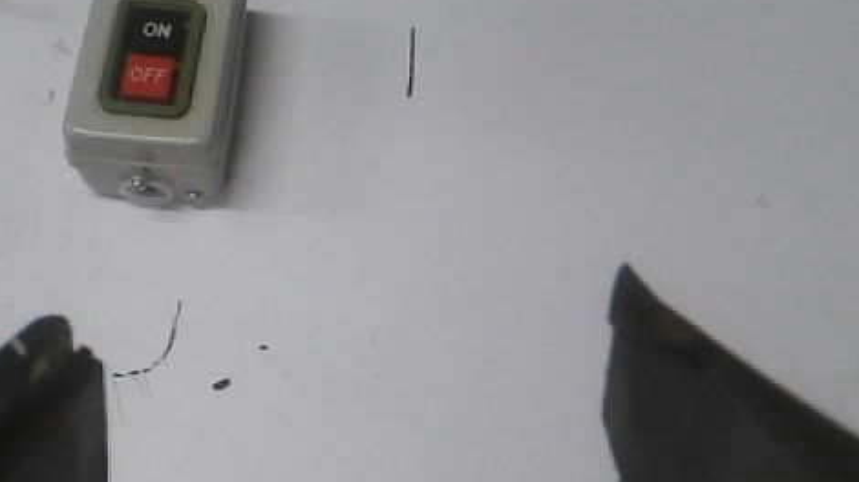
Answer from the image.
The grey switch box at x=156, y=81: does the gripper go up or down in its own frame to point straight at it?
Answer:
Down
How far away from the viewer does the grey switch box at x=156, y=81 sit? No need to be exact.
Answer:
13 inches
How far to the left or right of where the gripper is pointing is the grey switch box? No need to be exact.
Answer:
Left 3 inches
